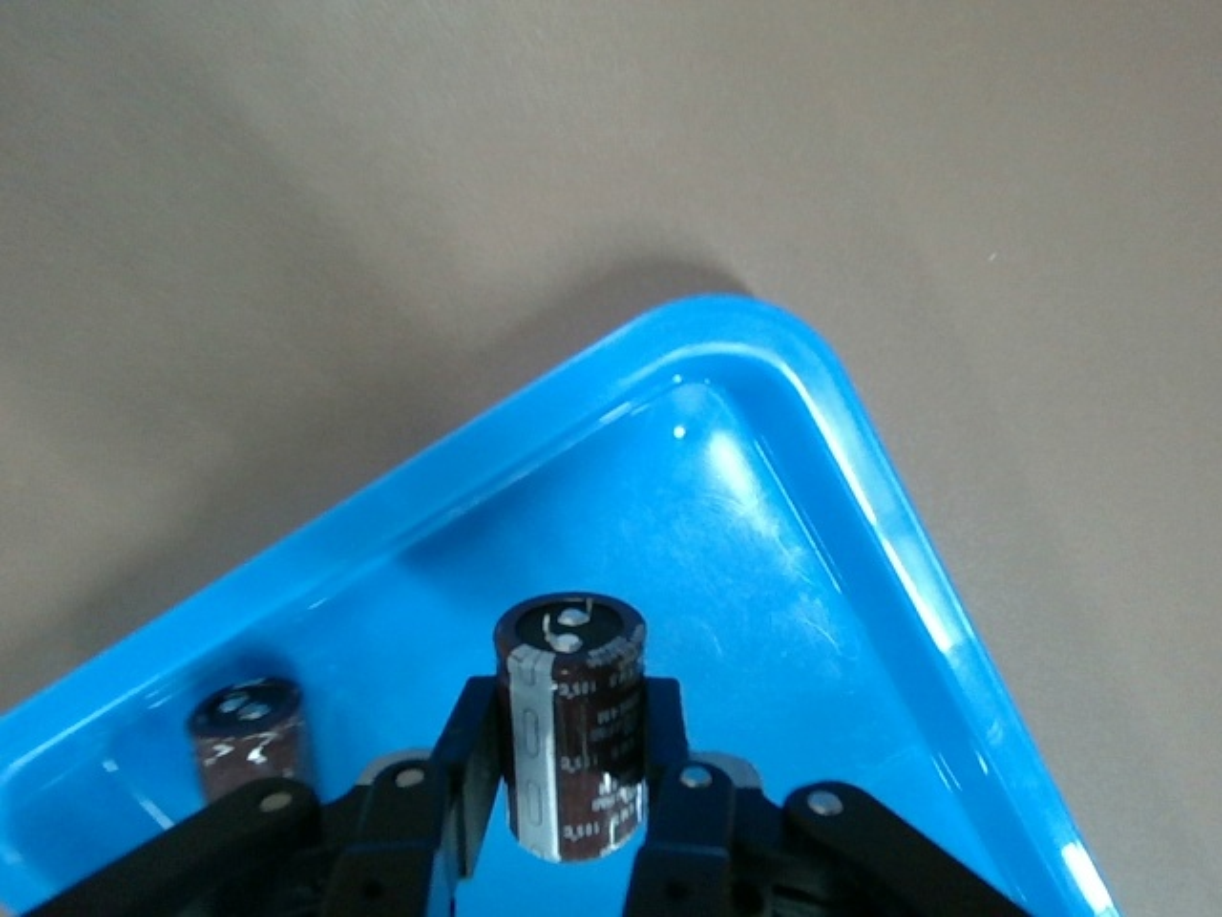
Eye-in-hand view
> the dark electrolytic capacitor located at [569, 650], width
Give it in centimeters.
Around 2.7 cm, I'd say.
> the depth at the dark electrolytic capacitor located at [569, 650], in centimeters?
It's 13.8 cm away.
